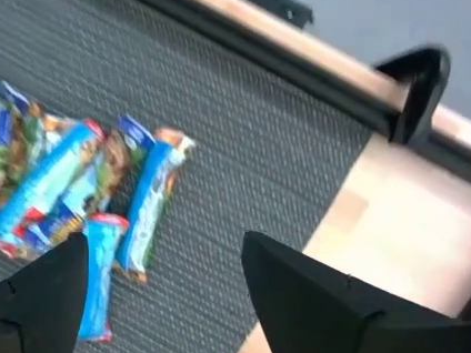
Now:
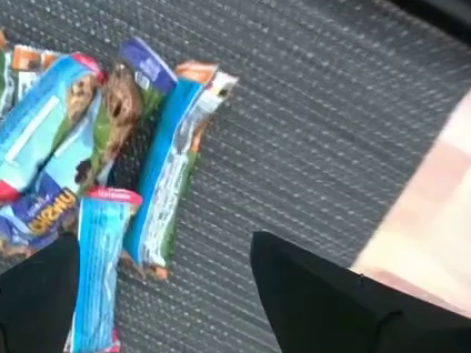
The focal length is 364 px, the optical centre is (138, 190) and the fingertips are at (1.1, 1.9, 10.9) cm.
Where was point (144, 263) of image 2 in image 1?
[130, 270]
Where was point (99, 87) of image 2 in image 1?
[101, 146]
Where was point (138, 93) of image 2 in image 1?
[127, 152]
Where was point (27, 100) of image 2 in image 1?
[53, 153]
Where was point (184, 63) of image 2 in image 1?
[162, 128]
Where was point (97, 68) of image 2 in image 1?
[100, 133]
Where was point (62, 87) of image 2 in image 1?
[76, 144]
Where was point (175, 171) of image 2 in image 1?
[152, 204]
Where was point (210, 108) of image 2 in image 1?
[177, 161]
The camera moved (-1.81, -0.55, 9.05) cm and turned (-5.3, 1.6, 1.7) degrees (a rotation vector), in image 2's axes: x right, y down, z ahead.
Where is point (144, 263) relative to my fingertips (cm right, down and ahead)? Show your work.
Same point in image 1: (130, 270)
Lens distortion: small
With the camera's turn undone = (130, 270) rotated by (5.3, -1.6, -1.7) degrees = (122, 236)
Shift in y = 236 - 263 = -27 px
Pixels from centre = 236 - 190 = 46 px
Depth = (focal length * move down - pixels from centre * move ahead) / shift = (364 * (-0.55) - 46 * 9.05) / (-27) = (-200.2 - 416.3) / (-27) = -616.5 / (-27) = 22.8 cm
Right of the camera = (x - centre x) * depth / focal length = (144 - 138) * 22.8 / 364 = 0.4 cm
Down from the camera = (y - centre y) * depth / focal length = (263 - 190) * 22.8 / 364 = 4.6 cm
Offset = (right, down, depth) - fingertips = (0.4, 4.6, 22.8) - (1.1, 1.9, 10.9) = (-0.7, 2.7, 11.9) cm
Would the fingertips close on that exact spot? no
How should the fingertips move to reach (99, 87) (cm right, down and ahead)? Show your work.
Same point in image 1: (101, 146)
Lens distortion: small
With the camera's turn undone = (101, 146) rotated by (5.3, -1.6, -1.7) degrees = (88, 112)
Shift in y = 112 - 87 = 25 px
Pixels from centre = 112 - 190 = -78 px
Depth = (focal length * move down - pixels from centre * move ahead) / shift = (364 * (-0.55) - (-78) * 9.05) / 25 = (-200.2 - (-705.9)) / 25 = 505.7 / 25 = 20.2 cm
Right of the camera = (x - centre x) * depth / focal length = (99 - 138) * 20.2 / 364 = -2.2 cm
Down from the camera = (y - centre y) * depth / focal length = (87 - 190) * 20.2 / 364 = -5.7 cm
Offset = (right, down, depth) - fingertips = (-2.2, -5.7, 20.2) - (1.1, 1.9, 10.9) = (-3.3, -7.6, 9.3) cm
Would the fingertips close on that exact spot? no
